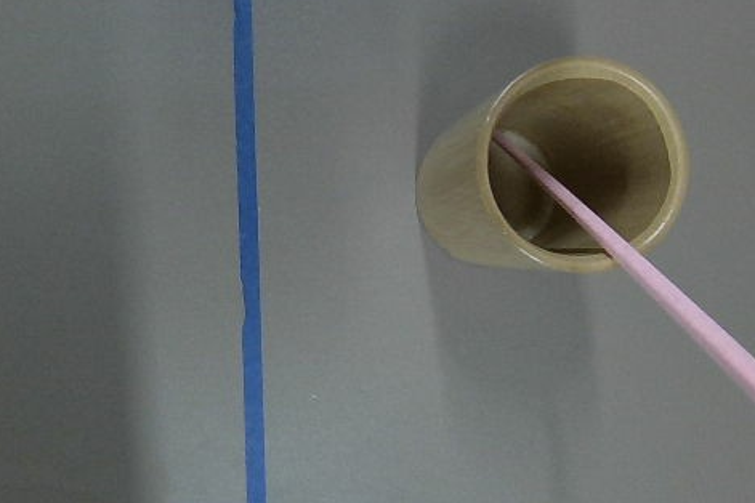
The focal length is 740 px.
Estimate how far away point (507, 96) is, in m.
0.271
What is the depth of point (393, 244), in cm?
39.8
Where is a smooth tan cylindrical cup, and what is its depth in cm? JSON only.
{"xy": [462, 193], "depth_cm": 29.9}
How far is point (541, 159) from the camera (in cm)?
39.5
